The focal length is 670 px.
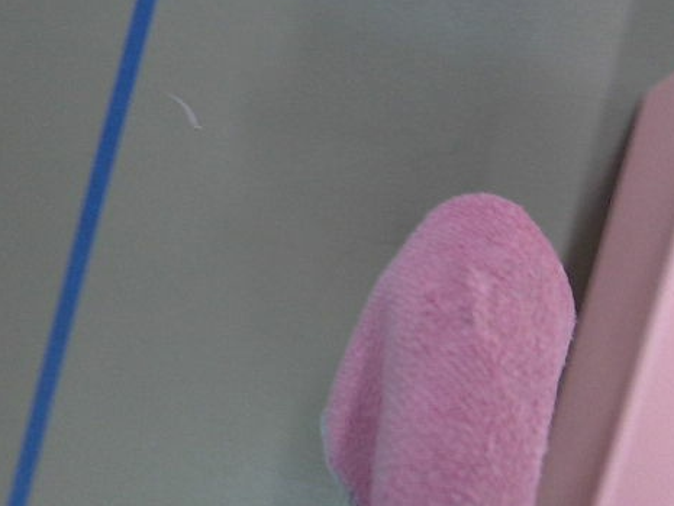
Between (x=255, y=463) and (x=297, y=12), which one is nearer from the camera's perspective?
(x=297, y=12)

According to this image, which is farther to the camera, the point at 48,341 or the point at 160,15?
the point at 48,341

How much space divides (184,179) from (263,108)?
0.054 metres

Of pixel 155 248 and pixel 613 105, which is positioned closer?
pixel 613 105

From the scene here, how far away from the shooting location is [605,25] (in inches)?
12.46

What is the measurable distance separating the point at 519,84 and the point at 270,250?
0.150 metres

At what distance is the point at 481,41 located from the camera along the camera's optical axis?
0.322 meters

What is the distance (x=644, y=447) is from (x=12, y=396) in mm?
326

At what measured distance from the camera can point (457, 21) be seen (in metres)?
0.322

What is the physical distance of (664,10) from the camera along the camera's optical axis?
313 mm

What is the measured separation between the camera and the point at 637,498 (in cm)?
33.8

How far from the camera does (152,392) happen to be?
1.171ft

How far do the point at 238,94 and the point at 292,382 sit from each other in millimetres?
149

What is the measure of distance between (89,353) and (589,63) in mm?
293

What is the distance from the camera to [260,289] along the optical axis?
34.6 cm

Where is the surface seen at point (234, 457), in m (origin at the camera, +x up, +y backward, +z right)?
(-0.106, -0.357, -0.053)

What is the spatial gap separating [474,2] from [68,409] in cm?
29.4

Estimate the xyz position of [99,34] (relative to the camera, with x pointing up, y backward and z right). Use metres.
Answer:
(0.110, -0.338, -0.119)

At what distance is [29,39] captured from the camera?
341mm

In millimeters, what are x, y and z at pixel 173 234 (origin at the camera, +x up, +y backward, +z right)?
(10, -346, -83)

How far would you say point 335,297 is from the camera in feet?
1.127
